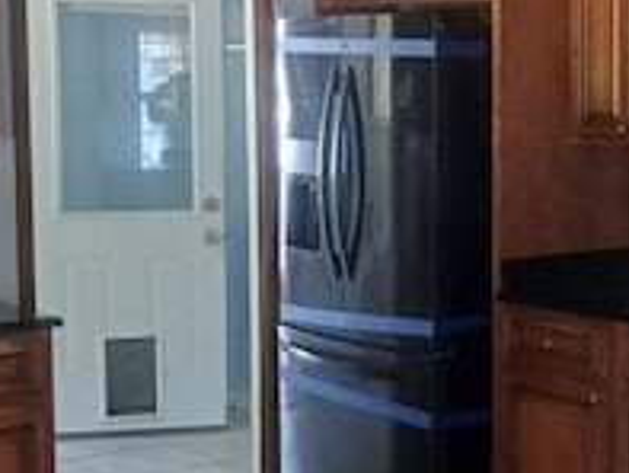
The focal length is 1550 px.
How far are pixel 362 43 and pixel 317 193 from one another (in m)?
0.48

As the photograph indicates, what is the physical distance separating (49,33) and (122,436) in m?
1.57

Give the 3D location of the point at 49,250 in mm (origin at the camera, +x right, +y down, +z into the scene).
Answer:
(-983, 53, 6000)

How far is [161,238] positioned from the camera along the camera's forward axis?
240 inches

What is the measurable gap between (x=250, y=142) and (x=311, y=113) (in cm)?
44

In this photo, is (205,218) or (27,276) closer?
(27,276)

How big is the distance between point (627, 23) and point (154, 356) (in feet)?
8.87

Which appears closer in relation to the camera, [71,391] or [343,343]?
[343,343]

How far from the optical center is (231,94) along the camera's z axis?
622 centimetres

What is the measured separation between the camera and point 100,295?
6.05 metres

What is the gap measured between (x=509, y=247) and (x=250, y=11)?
46.1 inches

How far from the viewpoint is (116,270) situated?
6.07 metres

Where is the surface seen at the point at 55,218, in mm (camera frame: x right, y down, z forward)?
(-959, -67, 5992)

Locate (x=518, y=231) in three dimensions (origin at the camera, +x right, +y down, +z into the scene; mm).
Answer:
(580, -13, 4372)

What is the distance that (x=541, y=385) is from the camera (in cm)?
421

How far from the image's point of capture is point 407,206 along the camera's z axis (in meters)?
4.31

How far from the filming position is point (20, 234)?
4.46m

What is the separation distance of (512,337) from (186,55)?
227cm

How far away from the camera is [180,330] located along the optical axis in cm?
615

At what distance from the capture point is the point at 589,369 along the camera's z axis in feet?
13.2
